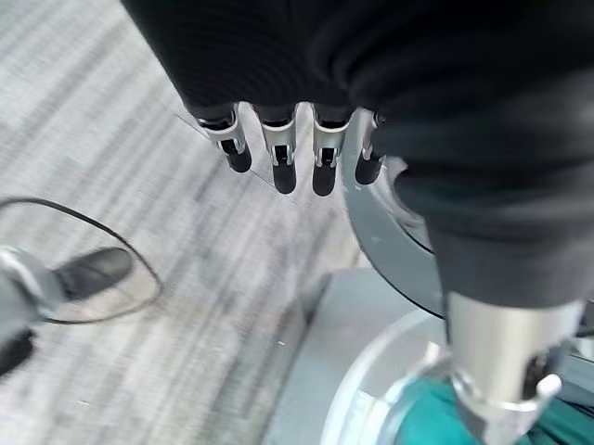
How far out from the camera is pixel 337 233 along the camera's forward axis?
2.291 ft

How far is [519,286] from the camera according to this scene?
2.67 inches

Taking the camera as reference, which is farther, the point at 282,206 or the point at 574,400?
the point at 282,206

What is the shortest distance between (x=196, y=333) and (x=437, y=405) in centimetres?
39.7

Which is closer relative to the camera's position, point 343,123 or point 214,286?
point 343,123

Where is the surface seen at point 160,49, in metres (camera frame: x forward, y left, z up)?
(0.073, 0.036, 0.048)

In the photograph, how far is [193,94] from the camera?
8.7 centimetres

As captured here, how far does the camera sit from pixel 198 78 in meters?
0.08

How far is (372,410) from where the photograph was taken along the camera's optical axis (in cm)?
40.2

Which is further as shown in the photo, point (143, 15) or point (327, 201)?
point (327, 201)

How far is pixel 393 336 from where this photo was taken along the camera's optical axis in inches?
16.58

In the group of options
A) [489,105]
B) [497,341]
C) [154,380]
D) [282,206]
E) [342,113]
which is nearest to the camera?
[489,105]

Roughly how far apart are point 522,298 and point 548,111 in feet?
0.14

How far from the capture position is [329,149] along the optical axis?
14.7cm

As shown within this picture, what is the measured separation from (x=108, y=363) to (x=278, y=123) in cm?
51.6

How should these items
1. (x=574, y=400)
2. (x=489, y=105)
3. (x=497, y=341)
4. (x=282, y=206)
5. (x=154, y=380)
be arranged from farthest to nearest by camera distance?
(x=282, y=206), (x=154, y=380), (x=574, y=400), (x=497, y=341), (x=489, y=105)

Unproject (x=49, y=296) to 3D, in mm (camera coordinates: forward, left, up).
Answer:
(353, 309, -70)

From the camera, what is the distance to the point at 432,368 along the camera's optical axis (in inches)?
14.63

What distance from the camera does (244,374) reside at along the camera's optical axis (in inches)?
21.95

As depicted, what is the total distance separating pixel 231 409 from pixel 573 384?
1.660 feet

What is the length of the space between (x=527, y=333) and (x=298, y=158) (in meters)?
0.62

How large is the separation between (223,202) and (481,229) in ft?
1.79

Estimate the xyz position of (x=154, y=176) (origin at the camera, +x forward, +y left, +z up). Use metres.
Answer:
(0.516, 0.264, 0.110)
